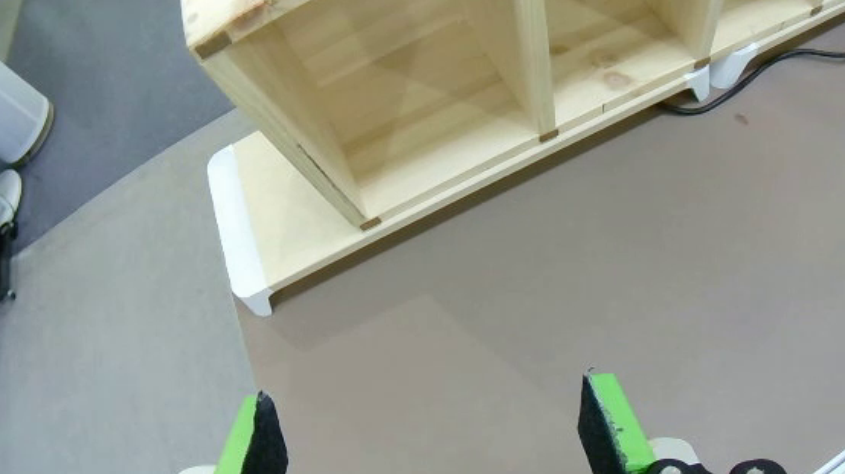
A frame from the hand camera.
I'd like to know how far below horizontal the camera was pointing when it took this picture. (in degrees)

about 64°

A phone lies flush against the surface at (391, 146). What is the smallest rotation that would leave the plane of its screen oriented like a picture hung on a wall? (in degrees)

about 89°

